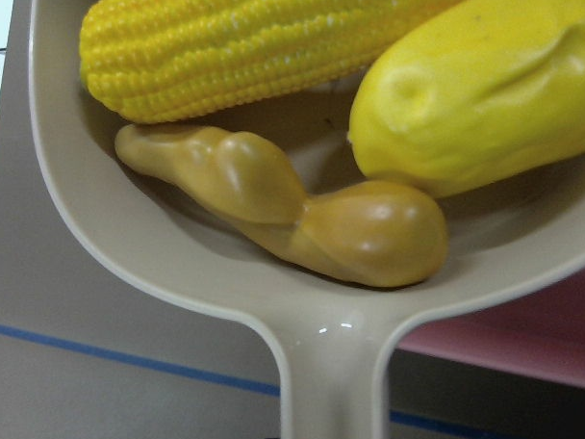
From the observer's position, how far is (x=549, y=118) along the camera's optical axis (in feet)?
0.379

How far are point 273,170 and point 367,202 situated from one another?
0.031 m

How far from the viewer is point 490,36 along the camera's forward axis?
0.116m

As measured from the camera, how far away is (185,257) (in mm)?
152

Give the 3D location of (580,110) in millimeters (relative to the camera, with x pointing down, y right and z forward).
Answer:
(-28, 75, 115)

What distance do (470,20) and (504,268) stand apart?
0.069 meters

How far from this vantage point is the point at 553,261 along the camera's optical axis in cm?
11.7

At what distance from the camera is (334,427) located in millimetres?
120

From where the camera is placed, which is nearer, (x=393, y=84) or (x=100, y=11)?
(x=393, y=84)

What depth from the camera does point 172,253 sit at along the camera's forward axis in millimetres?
151

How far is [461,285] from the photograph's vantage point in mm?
127

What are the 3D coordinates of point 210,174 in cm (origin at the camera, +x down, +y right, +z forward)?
(-1.4, -2.6, 14.4)

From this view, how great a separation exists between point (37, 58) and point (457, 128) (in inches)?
5.65

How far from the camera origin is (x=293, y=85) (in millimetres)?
149

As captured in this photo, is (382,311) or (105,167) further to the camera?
(105,167)

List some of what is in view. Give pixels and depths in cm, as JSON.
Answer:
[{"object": "yellow corn cob", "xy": [259, 44], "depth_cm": 13.8}, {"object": "tan ginger root", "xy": [296, 213], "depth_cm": 14.5}, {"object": "beige dustpan", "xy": [161, 270], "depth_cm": 14.0}]

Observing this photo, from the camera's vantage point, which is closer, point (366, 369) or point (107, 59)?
point (366, 369)

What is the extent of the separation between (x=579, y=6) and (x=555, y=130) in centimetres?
3.0
